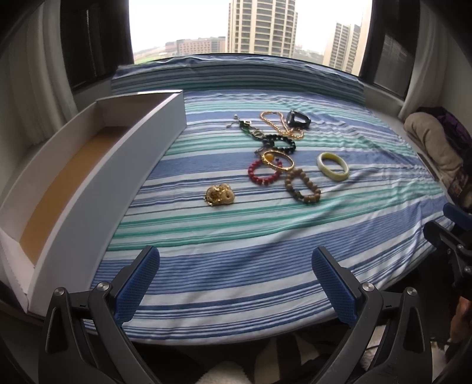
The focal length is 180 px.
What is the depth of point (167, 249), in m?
0.231
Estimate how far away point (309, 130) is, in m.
0.452
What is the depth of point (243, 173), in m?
0.329
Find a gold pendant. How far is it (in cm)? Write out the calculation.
Pixel: (219, 194)
Opposite edges: (204, 196), (233, 193)
Apparent span = √((233 − 204)² + (196 − 193)²) = 29 px
Actual span ≈ 4.6 cm
Depth = focal length × actual span ÷ apparent span = 180 × 4.6 ÷ 29 = 28.6 cm
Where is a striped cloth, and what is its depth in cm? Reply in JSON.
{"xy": [236, 236], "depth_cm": 25.1}
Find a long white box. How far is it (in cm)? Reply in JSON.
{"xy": [97, 189], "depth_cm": 19.2}
